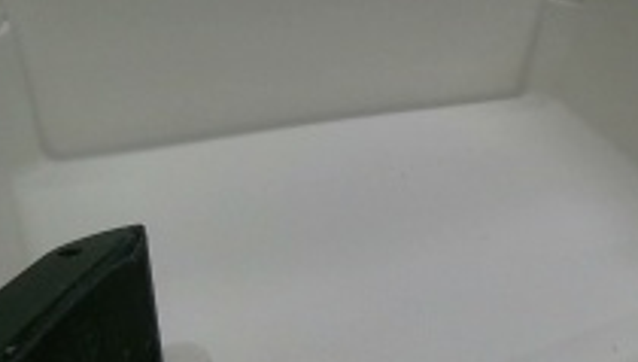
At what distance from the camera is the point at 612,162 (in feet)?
1.065

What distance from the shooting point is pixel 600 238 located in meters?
0.275

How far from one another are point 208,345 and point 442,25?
19.9cm

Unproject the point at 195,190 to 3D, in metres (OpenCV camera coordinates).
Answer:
(-0.049, 0.004, 0.278)

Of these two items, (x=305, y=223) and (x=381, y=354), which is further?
(x=305, y=223)

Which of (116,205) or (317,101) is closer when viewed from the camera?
(116,205)

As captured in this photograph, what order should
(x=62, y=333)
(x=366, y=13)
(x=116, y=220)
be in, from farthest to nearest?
(x=366, y=13) > (x=116, y=220) > (x=62, y=333)

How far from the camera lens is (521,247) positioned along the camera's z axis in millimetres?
267

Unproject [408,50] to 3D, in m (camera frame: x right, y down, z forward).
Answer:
(0.045, -0.064, 0.329)

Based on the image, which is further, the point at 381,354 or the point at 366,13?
the point at 366,13

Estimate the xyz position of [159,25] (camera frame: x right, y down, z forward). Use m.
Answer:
(-0.062, -0.061, 0.278)

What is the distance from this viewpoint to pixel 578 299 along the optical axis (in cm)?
24.5

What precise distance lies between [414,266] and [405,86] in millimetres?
117

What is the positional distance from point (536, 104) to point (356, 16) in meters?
0.122

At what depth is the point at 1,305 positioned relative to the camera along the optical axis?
74 mm

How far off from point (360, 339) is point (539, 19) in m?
0.219

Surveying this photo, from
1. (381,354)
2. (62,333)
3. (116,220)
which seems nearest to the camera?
(62,333)

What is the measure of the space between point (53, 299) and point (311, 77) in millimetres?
251

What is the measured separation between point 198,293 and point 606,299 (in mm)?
155

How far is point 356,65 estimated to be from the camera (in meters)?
0.322

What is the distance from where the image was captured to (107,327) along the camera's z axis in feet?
0.264

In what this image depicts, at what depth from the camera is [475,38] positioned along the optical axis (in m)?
0.342

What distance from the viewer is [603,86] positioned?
335 mm
